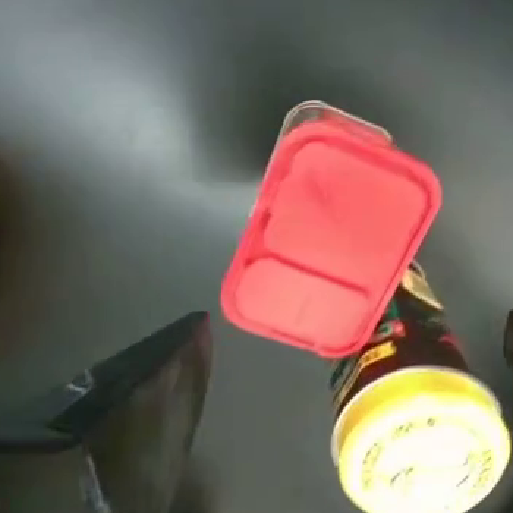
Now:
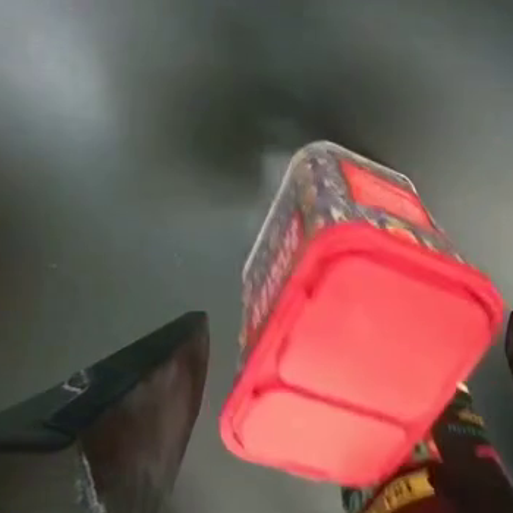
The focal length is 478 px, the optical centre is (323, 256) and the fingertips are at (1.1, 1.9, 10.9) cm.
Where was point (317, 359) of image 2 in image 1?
[293, 229]
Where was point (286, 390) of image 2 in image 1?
[270, 257]
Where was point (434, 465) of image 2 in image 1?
[398, 338]
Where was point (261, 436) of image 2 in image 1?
[253, 302]
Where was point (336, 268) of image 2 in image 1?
[303, 151]
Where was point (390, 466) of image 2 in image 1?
[361, 336]
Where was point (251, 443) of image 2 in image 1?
[245, 310]
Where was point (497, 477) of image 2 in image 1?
[451, 350]
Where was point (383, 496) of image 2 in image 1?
[357, 364]
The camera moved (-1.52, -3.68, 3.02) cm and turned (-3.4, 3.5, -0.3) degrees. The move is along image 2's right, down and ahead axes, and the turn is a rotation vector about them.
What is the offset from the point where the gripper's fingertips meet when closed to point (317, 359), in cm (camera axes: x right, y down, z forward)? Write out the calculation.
Match in image 1: (293, 229)
Lens distortion: small
Without the rotation = (293, 229) rotated by (3.4, -3.5, 0.3) degrees = (264, 200)
Shift in y = 200 − 359 = -159 px
Pixels from centre = 200 − 256 = -56 px
Depth = (focal length × move down − pixels from centre × move ahead) / shift = (478 × (-3.68) − (-56) × 3.02) / (-159) = (-1759.04 − (-169.12)) / (-159) = -1589.92 / (-159) = 10.0 cm
Right of the camera = (x − centre x) × depth / focal length = (317 − 323) × 10.0 / 478 = -0.1 cm
Down from the camera = (y − centre y) × depth / focal length = (359 − 256) × 10.0 / 478 = 2.2 cm
From the fingertips = (right, down, depth) − fingertips = (-0.1, 2.2, 10.0) − (1.1, 1.9, 10.9) = (-1.2, 0.3, -0.9) cm
If I closed now, would that point be between the fingertips? yes
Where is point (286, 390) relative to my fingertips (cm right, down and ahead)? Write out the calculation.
Match in image 1: (270, 257)
Lens distortion: small
Without the rotation = (270, 257) rotated by (3.4, -3.5, 0.3) degrees = (240, 228)
Shift in y = 228 − 390 = -162 px
Pixels from centre = 228 − 256 = -28 px
Depth = (focal length × move down − pixels from centre × move ahead) / shift = (478 × (-3.68) − (-28) × 3.02) / (-162) = (-1759.04 − (-84.56)) / (-162) = -1674.48 / (-162) = 10.3 cm
Right of the camera = (x − centre x) × depth / focal length = (286 − 323) × 10.3 / 478 = -0.8 cm
Down from the camera = (y − centre y) × depth / focal length = (390 − 256) × 10.3 / 478 = 2.9 cm
From the fingertips = (right, down, depth) − fingertips = (-0.8, 2.9, 10.3) − (1.1, 1.9, 10.9) = (-1.9, 1.0, -0.6) cm
If I closed now, would that point be between the fingertips? yes
